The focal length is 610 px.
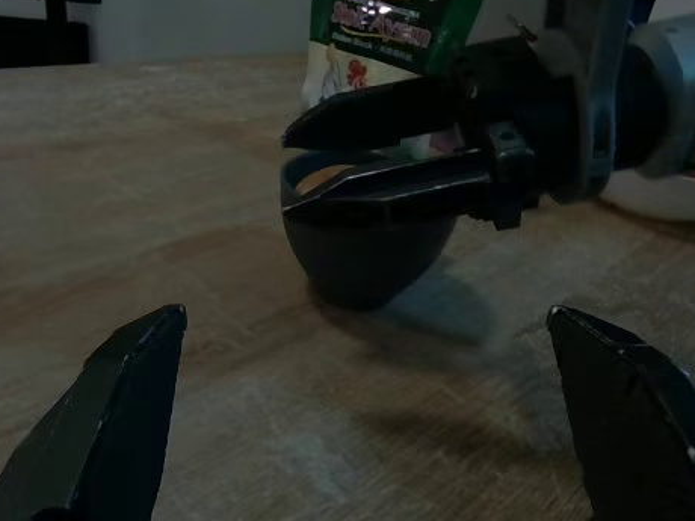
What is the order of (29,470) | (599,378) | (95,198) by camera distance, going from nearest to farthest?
(29,470) → (599,378) → (95,198)

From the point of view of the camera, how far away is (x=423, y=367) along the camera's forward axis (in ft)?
0.980

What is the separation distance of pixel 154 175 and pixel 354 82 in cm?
17.7

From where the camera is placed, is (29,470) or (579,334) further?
(579,334)

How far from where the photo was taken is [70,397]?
7.7 cm

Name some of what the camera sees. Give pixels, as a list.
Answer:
- dark bowl (367, 246)

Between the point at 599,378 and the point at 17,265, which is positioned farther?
the point at 17,265

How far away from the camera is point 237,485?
0.222 meters

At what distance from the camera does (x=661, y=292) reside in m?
0.401

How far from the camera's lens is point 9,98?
0.549 meters

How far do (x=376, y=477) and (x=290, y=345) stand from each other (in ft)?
0.280

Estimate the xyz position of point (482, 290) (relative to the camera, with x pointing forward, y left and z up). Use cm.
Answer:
(37.2, -8.3, -1.7)

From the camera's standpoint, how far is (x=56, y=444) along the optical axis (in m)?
0.070

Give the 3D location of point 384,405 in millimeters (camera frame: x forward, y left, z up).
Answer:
(271, -17, -63)

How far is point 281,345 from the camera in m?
0.297

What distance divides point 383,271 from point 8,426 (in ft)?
0.576

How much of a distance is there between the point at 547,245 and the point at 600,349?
36.4cm

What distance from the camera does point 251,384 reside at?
0.883 feet
